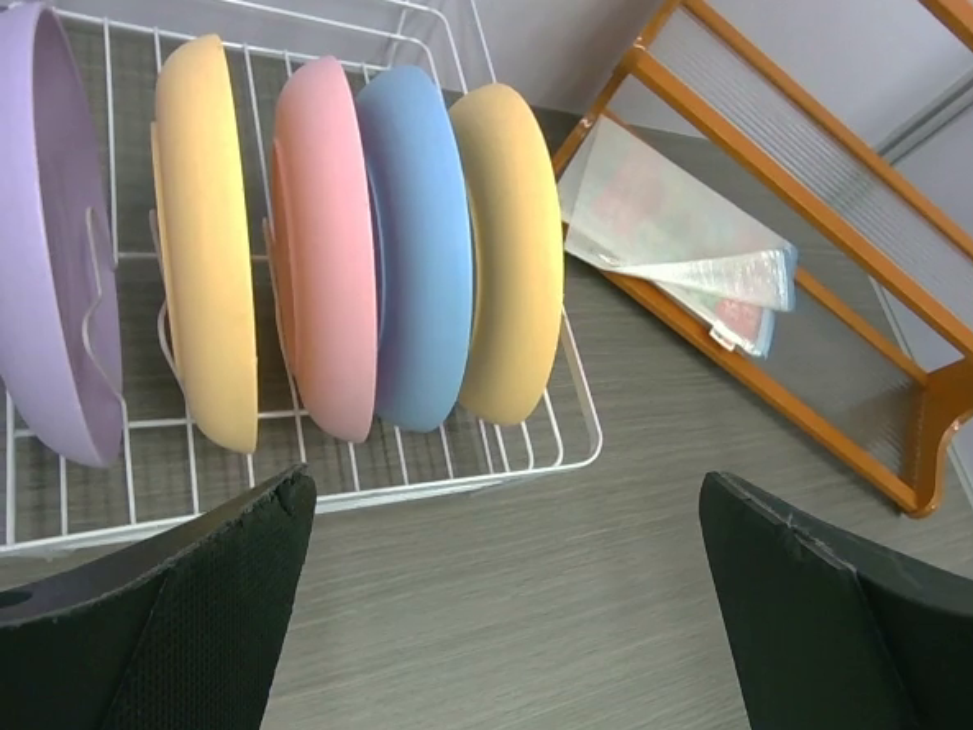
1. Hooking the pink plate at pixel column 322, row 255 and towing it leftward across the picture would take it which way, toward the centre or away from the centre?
Away from the centre
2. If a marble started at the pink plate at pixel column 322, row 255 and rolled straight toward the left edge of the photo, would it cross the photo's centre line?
No
